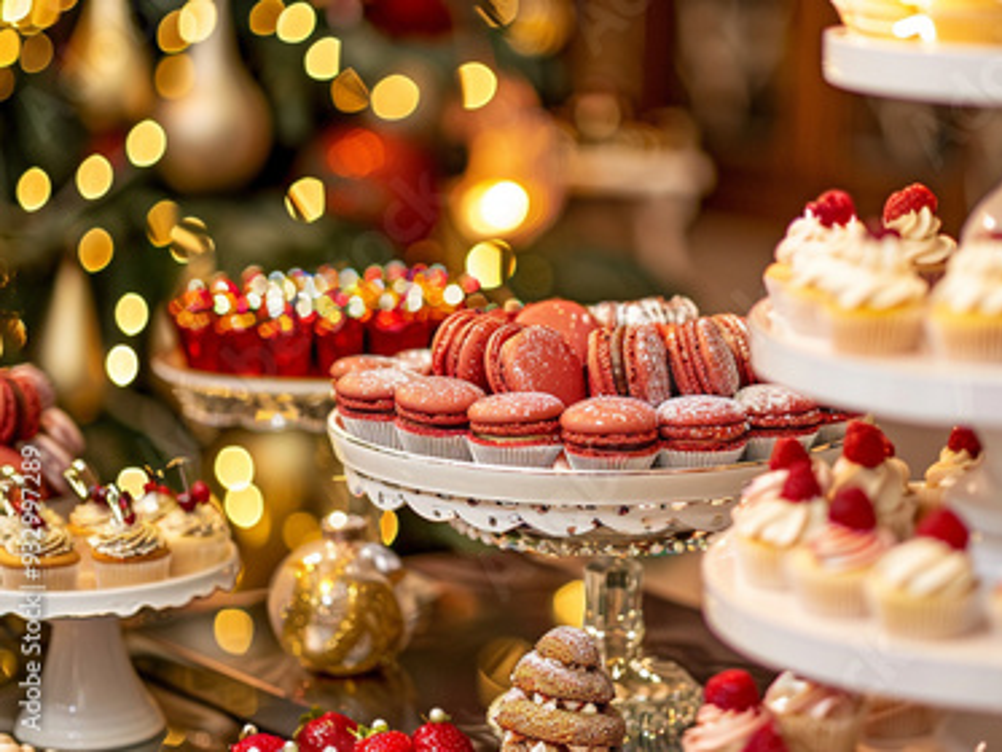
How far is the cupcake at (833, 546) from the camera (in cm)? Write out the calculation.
Opposite edges: (873, 506), (800, 602)
Physical span ≈ 4.9 cm
Span in pixels = √((873 − 800)² + (602 − 506)²) = 121 px
Focal length ≈ 3360 px
Depth = focal length × physical span / span in pixels = 3360 × 4.9 / 121 = 136.1 cm
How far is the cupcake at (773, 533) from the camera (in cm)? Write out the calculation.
Opposite edges: (811, 464), (744, 578)
Physical span ≈ 5.5 cm
Span in pixels = √((811 − 744)² + (578 − 464)²) = 132 px
Depth = focal length × physical span / span in pixels = 3360 × 5.5 / 132 = 140.0 cm
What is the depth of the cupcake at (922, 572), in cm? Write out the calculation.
Opposite edges: (935, 507), (934, 639)
Physical span ≈ 5.2 cm
Span in pixels = √((935 − 934)² + (639 − 507)²) = 132 px
Depth = focal length × physical span / span in pixels = 3360 × 5.2 / 132 = 132.4 cm
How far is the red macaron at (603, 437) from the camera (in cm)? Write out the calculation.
Opposite edges: (561, 433), (658, 433)
Physical span ≈ 4.7 cm
Span in pixels = 658 − 561 = 97 px
Depth = focal length × physical span / span in pixels = 3360 × 4.7 / 97 = 162.8 cm
